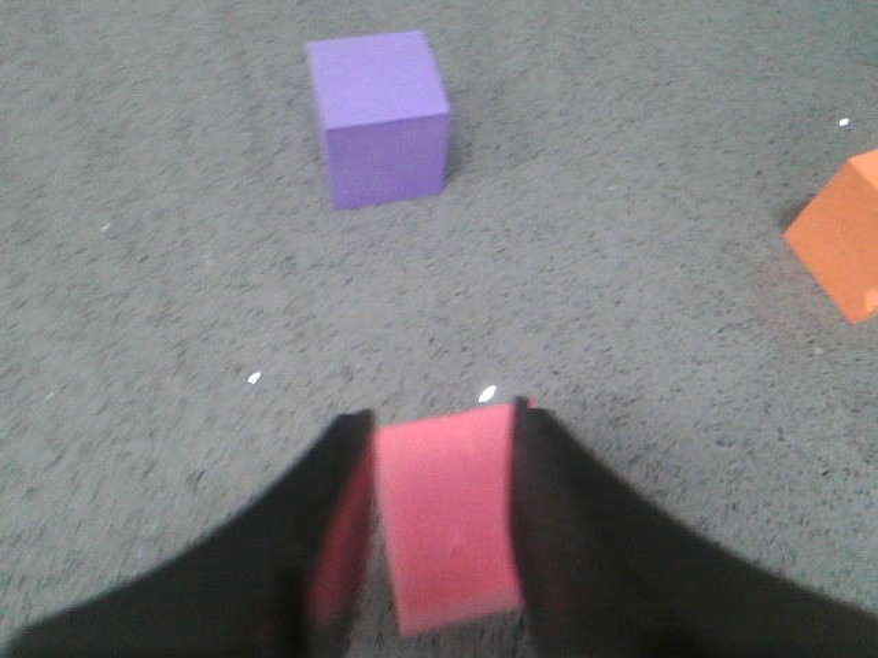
The real-world width of the purple cube @ (379, 92) is close to 6.2 cm.
